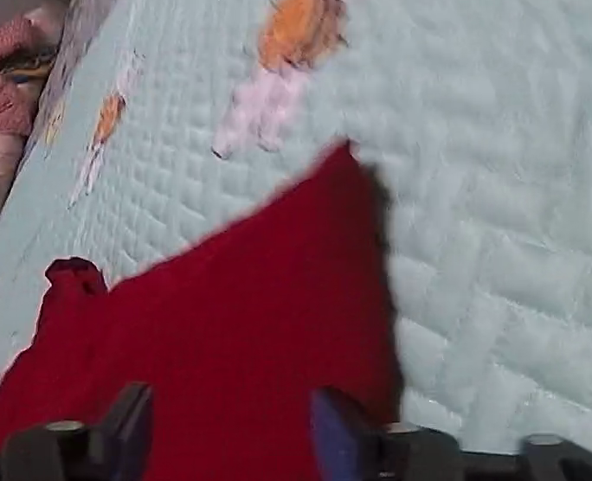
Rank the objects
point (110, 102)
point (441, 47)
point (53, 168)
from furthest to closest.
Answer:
1. point (53, 168)
2. point (110, 102)
3. point (441, 47)

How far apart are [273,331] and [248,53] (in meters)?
0.195

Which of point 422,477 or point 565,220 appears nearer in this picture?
point 422,477

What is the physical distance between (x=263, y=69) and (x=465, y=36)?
0.463ft

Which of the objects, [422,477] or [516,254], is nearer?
[422,477]

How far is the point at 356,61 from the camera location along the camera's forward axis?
22.8cm

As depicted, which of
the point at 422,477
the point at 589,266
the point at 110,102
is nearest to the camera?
the point at 422,477

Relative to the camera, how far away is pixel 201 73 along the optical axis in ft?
1.279

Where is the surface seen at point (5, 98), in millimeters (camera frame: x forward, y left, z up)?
(1422, 693, 347)

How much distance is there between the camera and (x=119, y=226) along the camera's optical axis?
0.422 m

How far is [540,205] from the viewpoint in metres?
0.136

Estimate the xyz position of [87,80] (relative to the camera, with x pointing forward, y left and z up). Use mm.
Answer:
(833, 281, 221)

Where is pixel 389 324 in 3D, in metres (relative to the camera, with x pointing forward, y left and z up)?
(0.161, -0.024, -0.021)

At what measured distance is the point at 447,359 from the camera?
0.143 m

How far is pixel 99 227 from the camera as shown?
0.468 meters

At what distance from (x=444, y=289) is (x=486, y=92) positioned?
53mm

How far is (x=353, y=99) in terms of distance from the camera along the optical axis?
0.720ft

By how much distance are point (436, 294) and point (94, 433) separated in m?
0.091

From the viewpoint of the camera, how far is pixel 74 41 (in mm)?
1239

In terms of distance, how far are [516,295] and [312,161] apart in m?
0.112

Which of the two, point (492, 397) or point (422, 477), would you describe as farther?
point (492, 397)

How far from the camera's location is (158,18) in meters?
0.571

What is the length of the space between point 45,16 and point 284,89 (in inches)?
63.21
